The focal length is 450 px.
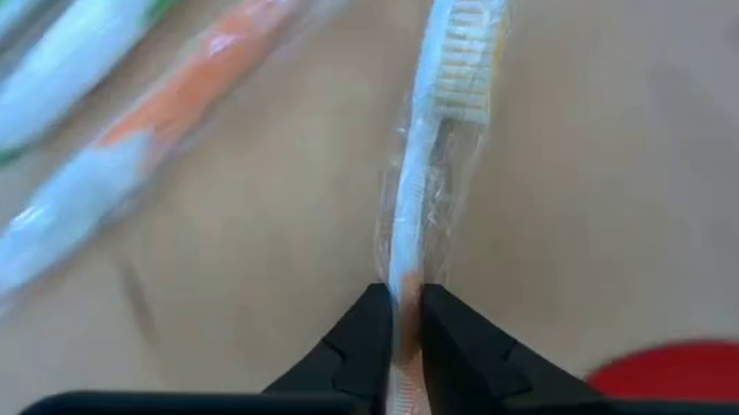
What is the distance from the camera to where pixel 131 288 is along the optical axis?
116 mm

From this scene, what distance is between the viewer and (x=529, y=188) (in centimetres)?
10.6

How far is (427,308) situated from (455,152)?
38 mm

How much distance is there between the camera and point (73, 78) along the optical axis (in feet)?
0.348

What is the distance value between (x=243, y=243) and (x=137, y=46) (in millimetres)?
53

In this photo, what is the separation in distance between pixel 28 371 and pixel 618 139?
16.4 centimetres

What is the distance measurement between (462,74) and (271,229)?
0.058 m

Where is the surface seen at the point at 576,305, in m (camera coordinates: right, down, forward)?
(0.049, 0.023, 0.107)

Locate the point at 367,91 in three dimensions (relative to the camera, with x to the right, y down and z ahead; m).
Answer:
(-0.001, -0.027, 0.107)

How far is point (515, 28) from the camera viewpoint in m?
0.103

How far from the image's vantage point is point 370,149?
10.8 cm

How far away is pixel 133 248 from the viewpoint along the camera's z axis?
11.5 centimetres

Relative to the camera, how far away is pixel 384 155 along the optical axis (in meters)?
0.108

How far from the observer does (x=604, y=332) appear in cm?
10.6

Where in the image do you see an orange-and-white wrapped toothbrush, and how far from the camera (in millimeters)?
(446,96), 105 millimeters
